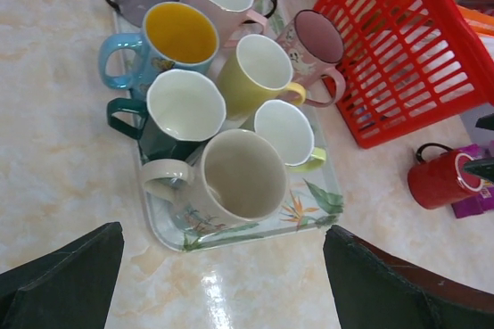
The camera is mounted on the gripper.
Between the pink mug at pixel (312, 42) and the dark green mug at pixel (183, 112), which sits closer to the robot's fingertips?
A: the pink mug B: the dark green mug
B
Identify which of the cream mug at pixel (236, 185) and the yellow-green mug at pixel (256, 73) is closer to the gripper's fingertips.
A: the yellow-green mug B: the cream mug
B
